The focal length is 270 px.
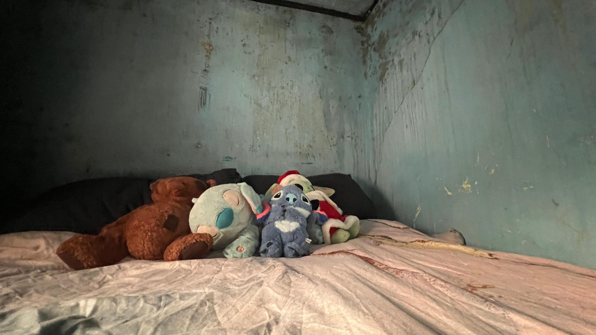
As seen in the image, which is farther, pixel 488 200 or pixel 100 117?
pixel 100 117

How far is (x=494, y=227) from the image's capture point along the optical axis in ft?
3.53

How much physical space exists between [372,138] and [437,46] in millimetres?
789

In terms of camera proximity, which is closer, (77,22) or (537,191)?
(537,191)

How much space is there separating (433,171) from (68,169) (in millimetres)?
2121

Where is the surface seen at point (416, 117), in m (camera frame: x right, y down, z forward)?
(0.70, -0.30, 1.58)

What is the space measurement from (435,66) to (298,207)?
1113 mm

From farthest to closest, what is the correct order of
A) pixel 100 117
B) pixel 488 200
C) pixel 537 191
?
1. pixel 100 117
2. pixel 488 200
3. pixel 537 191

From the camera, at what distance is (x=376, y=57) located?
2.10m

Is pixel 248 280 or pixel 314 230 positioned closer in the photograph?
pixel 248 280

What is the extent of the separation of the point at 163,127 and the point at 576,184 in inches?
80.7

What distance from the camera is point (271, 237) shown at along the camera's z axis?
951mm

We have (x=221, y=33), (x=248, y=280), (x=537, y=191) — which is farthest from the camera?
(x=221, y=33)

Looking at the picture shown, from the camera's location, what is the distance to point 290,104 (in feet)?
6.77

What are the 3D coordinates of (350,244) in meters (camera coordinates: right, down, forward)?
(0.21, 0.30, 1.04)

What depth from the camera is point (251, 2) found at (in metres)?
2.12

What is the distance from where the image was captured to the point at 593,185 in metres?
0.78

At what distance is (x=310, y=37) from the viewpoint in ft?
7.29

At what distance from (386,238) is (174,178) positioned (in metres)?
0.99

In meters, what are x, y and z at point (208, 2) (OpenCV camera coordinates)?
(-0.68, -1.25, 2.02)

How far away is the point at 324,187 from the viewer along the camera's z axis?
1.62 meters

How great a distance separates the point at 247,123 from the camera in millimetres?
1948

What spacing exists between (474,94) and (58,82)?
2.34 meters
